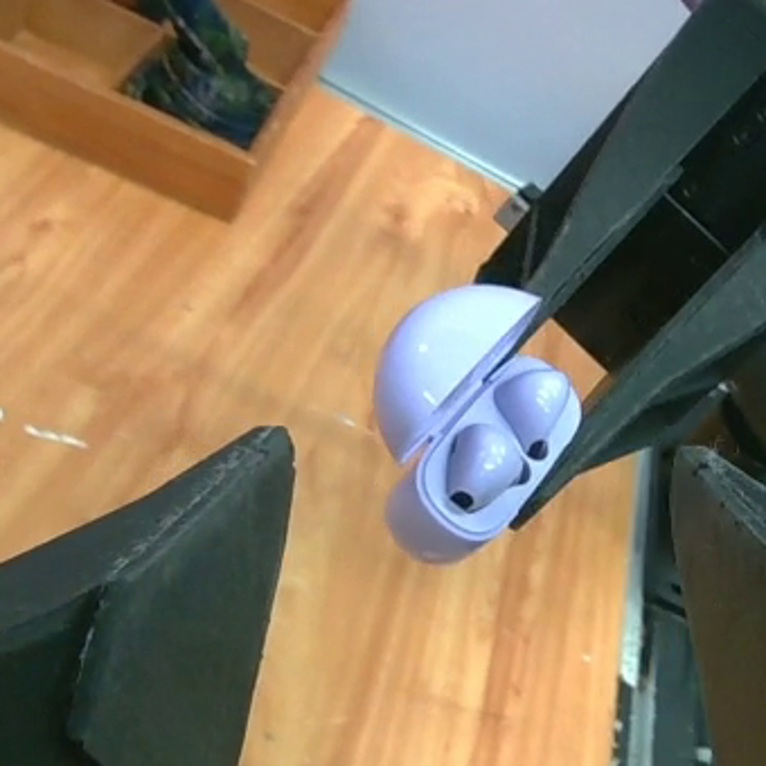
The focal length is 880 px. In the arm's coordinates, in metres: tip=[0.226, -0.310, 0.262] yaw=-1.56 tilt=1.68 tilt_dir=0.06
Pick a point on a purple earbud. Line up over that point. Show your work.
Purple earbud: at (532, 402)
Where the gripper would land: (449, 488)
Gap right in the picture ≈ 0.013 m
Gap up in the picture ≈ 0.020 m
Picture right, in the arm's axes = (cos(yaw), sin(yaw)) = (cos(-1.56), sin(-1.56)) = (0.011, -1.000)
Picture up, in the arm's axes = (-sin(yaw), cos(yaw)) = (1.000, 0.011)
Move = gap right × picture right + gap up × picture up = 0.013 × (0.011, -1.000) + 0.020 × (1.000, 0.011) = (0.020, -0.013) m
Target = tip + move = (0.226, -0.310) + (0.020, -0.013) = (0.246, -0.323) m
Distance to move = √(0.020² + (-0.013)²) = 0.024 m
Lined up before the move (within 0.02 m)? 0.024 ≥ 0.02, so no
